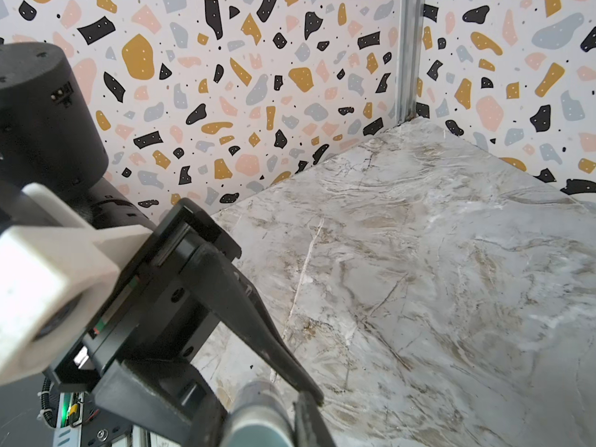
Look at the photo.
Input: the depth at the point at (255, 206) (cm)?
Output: approx. 66.7 centimetres
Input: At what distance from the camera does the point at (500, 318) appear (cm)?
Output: approx. 43.5 centimetres
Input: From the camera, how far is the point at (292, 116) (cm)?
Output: approx. 71.4 centimetres
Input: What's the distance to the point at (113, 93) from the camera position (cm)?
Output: approx. 53.4 centimetres
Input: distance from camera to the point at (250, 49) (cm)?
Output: approx. 60.4 centimetres
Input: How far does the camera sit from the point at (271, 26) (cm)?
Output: approx. 59.9 centimetres
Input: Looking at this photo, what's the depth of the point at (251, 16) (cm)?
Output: approx. 57.5 centimetres
